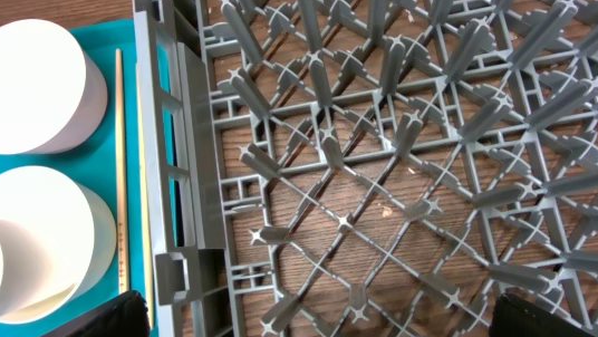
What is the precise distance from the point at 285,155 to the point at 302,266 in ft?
0.30

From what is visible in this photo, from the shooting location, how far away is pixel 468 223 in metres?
0.27

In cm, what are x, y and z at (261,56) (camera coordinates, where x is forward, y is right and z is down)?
(31.5, -3.1, -9.6)

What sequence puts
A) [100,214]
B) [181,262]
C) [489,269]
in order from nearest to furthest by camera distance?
1. [181,262]
2. [489,269]
3. [100,214]

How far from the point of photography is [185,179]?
0.26 m

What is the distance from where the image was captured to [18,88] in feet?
1.04

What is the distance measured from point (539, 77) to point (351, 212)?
0.18 meters

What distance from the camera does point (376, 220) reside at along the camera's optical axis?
0.954ft

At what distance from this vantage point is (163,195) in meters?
0.22

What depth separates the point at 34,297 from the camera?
10.35 inches

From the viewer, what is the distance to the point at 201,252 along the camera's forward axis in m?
0.26

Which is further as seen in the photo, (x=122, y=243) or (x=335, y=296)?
(x=122, y=243)

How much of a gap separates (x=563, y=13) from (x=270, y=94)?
220 mm

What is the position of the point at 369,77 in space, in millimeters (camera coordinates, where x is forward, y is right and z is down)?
(303, 60, -76)

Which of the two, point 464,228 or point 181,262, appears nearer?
point 181,262

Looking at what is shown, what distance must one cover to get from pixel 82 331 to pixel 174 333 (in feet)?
0.48

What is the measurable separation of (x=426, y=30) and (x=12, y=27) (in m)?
0.35

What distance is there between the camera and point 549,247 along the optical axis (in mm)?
256

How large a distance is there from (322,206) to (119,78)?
228 mm

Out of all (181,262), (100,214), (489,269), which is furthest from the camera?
(100,214)

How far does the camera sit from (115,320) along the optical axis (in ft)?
0.27

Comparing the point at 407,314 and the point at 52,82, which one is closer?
the point at 407,314

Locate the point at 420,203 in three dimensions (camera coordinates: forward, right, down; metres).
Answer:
(0.255, 0.087, 0.025)
